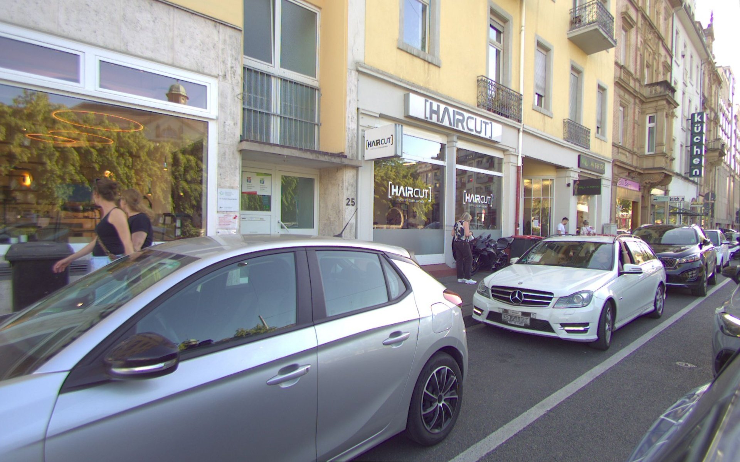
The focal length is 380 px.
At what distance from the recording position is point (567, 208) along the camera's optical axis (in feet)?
50.1

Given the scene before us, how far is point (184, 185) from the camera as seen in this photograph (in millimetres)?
7548

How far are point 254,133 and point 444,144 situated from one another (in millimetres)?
5224

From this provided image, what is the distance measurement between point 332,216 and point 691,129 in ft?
113

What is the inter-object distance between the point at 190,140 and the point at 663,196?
25494 millimetres

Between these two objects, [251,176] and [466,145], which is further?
[466,145]

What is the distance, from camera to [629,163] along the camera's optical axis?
1906 cm

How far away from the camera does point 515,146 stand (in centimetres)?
1209

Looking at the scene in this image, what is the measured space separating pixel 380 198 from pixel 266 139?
30.5 feet

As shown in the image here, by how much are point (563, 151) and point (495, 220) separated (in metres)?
4.85

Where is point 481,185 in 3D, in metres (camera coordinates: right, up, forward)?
(4.46, 1.52, 14.63)

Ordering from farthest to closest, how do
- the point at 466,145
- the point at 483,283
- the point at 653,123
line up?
1. the point at 653,123
2. the point at 466,145
3. the point at 483,283

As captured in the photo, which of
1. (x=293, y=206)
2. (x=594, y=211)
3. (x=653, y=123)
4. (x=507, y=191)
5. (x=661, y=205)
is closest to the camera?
(x=293, y=206)

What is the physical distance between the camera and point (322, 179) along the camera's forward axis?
8.27 meters

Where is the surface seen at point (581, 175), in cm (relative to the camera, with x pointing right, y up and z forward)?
(883, 199, 1559)

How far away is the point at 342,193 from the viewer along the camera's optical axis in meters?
7.75

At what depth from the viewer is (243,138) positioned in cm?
637

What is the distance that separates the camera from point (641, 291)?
5685mm

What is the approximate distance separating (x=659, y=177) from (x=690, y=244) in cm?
1438

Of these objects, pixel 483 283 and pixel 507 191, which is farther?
pixel 507 191

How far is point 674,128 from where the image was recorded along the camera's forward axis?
1009 inches

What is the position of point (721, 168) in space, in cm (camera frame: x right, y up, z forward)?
(3788, 598, 4063)

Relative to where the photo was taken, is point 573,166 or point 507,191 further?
point 573,166
